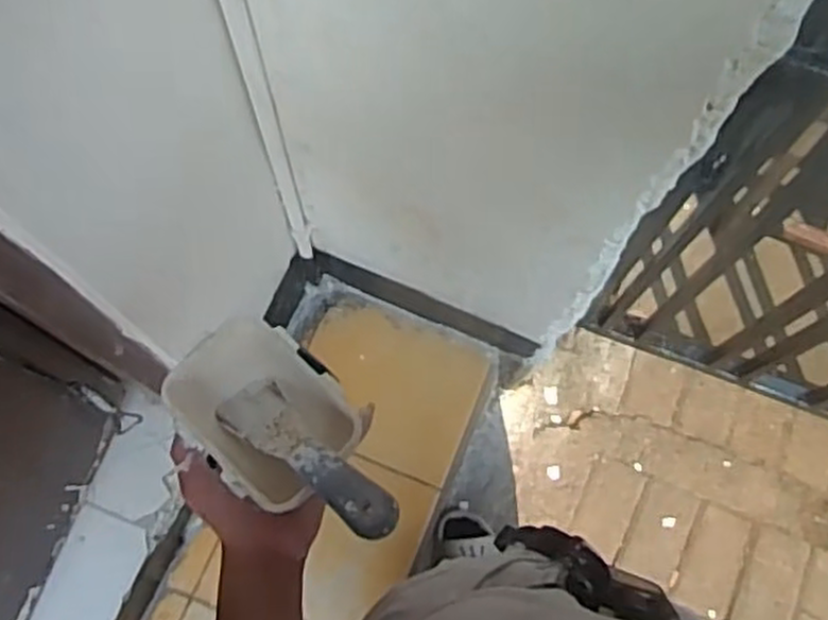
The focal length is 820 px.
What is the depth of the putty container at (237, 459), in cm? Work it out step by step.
Edges: (178, 363), (311, 494)
True span across the line of sight ≈ 14.0 cm
Span in the image = √((311 - 178)² + (494 - 363)²) = 187 px
Distance from the camera = focal length · true span / span in the image = 820 · 14.0 / 187 = 61.4 cm
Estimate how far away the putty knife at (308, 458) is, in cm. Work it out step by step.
Edges: (237, 393), (385, 537)
True span across the line of sight ≈ 14.9 cm
Span in the image = √((385 - 237)² + (537 - 393)²) = 206 px
Distance from the camera = focal length · true span / span in the image = 820 · 14.9 / 206 = 59.3 cm
